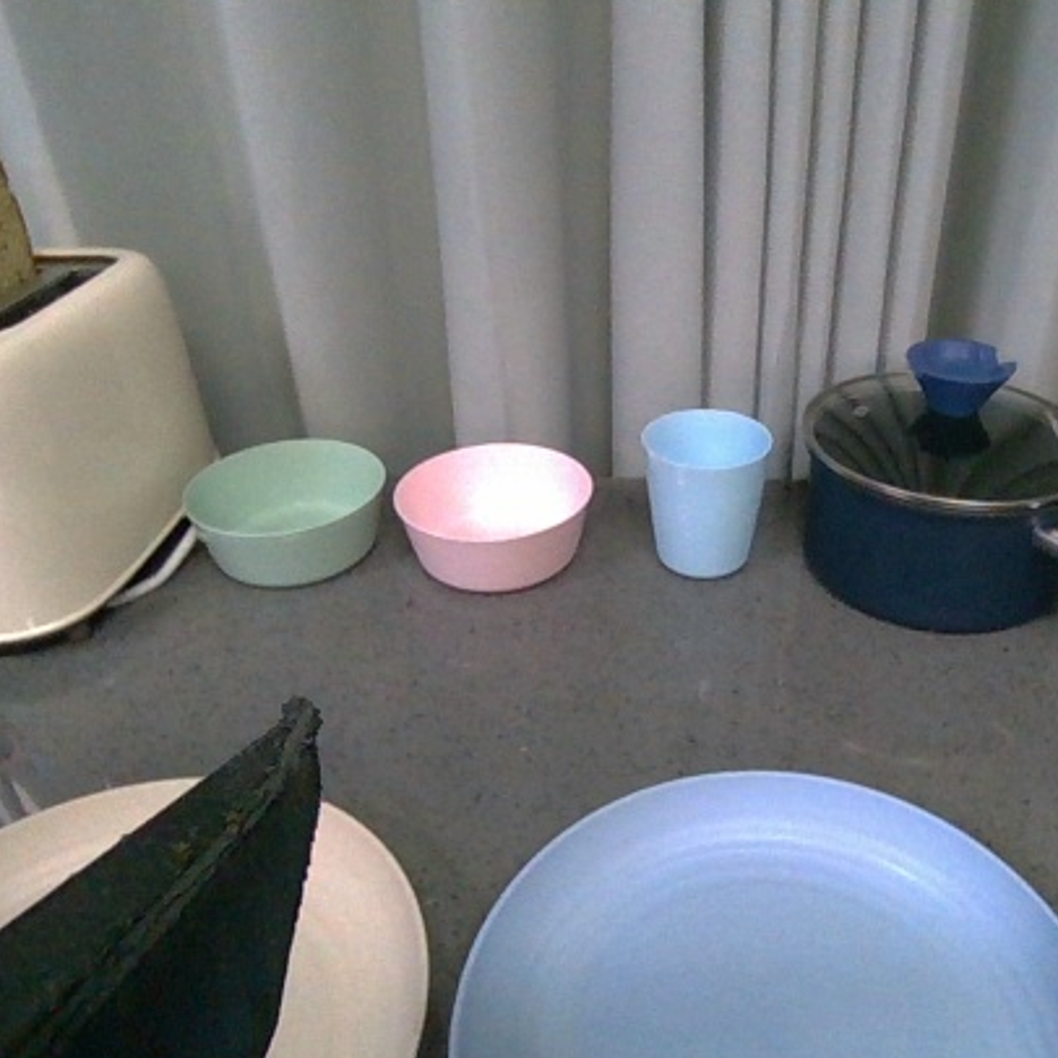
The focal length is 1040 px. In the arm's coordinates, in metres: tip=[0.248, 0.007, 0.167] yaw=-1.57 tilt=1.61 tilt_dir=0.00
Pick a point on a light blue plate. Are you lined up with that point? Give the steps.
Light blue plate: pixel (788, 960)
Going straight down, the gripper lands: below the picture
Gap right in the picture: about 0.034 m
Gap up in the picture: about 0.189 m
Picture right, in the arm's axes = (cos(yaw), sin(yaw)) = (cos(-1.57), sin(-1.57)) = (0.001, -1.000)
Picture up, in the arm's axes = (-sin(yaw), cos(yaw)) = (1.000, 0.001)
Move = gap right * picture right + gap up * picture up = 0.034 * (0.001, -1.000) + 0.189 * (1.000, 0.001) = (0.189, -0.034) m
New position = tip + move = (0.248, 0.007) + (0.189, -0.034) = (0.437, -0.027) m
Distance to move = sqrt(0.189^2 + (-0.034)^2) = 0.192 m
Lined up (within 0.02 m)? 0.192 >= 0.02, so no
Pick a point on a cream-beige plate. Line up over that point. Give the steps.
Cream-beige plate: pixel (358, 926)
Going straight down, the gripper lands: below the picture
Gap right in the picture: about -0.125 m
Gap up in the picture: about 0.189 m
Picture right, in the arm's axes = (cos(yaw), sin(yaw)) = (cos(-1.57), sin(-1.57)) = (0.001, -1.000)
Picture up, in the arm's axes = (-sin(yaw), cos(yaw)) = (1.000, 0.001)
Move = gap right * picture right + gap up * picture up = -0.125 * (0.001, -1.000) + 0.189 * (1.000, 0.001) = (0.189, 0.125) m
New position = tip + move = (0.248, 0.007) + (0.189, 0.125) = (0.437, 0.132) m
Distance to move = sqrt(0.189^2 + 0.125^2) = 0.227 m
Lined up already (within 0.02 m)? 0.227 >= 0.02, so no
